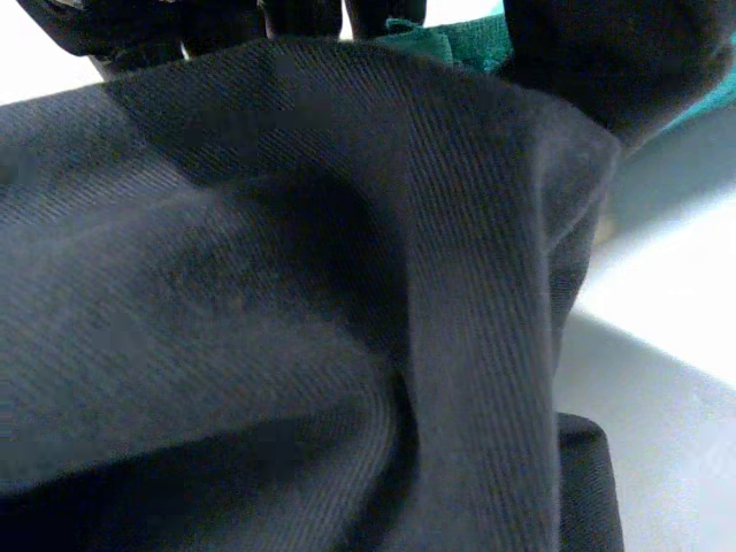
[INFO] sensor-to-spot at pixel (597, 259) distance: 7.1 inches
